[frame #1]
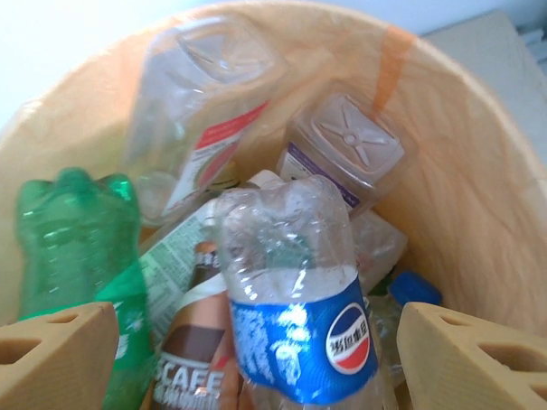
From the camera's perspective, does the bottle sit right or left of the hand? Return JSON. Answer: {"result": "left"}
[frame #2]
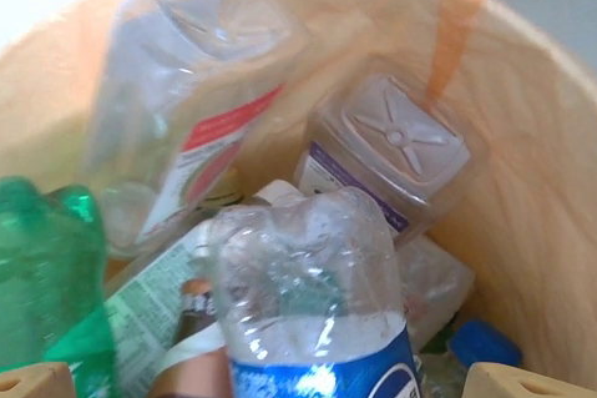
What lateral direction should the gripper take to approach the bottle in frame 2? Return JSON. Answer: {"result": "left"}
